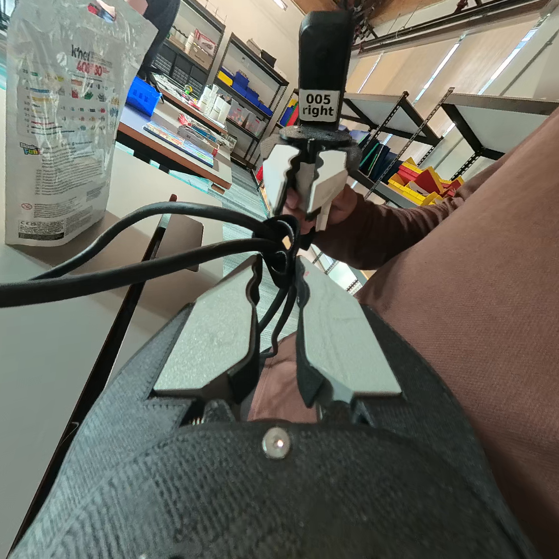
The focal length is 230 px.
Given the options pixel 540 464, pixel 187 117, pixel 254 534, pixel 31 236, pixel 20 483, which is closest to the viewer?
pixel 254 534

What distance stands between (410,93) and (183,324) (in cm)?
378.4

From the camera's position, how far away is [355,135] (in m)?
2.38

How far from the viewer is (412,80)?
277.3 centimetres

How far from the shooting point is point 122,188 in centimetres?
62.9

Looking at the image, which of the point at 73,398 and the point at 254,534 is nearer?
the point at 254,534

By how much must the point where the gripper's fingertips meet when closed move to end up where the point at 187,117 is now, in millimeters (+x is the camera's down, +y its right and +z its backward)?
(-997, -575, -1313)

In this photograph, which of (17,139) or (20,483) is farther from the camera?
(17,139)

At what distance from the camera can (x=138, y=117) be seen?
1.06 meters

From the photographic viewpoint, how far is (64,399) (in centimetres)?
25.8

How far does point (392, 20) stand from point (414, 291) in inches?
212.58

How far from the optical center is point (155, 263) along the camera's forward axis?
0.10 metres

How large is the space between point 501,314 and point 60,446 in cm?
39.4

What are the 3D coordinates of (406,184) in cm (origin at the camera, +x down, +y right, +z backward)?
(-69.3, 92.5, -171.1)

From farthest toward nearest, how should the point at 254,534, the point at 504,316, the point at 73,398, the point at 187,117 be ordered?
1. the point at 187,117
2. the point at 73,398
3. the point at 504,316
4. the point at 254,534

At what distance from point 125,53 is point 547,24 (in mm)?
3020

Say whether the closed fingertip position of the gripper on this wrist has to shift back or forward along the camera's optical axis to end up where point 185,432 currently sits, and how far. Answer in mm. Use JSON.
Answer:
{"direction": "back", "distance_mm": 101}

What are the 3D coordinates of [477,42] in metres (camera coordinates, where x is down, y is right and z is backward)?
(-2.209, 1.841, -2.182)

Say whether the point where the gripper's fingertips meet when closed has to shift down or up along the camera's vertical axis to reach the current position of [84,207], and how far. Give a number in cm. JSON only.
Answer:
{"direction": "up", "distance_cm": 11.2}

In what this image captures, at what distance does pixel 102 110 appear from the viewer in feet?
1.23

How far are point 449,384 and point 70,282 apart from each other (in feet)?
0.66

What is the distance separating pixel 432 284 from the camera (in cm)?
19.4

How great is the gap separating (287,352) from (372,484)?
283mm

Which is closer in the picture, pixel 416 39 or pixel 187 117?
pixel 187 117

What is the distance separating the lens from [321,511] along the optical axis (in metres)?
0.04

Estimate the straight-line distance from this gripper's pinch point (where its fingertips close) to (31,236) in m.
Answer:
0.43

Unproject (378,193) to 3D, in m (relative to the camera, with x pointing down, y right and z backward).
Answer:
(-0.910, 1.052, -2.490)
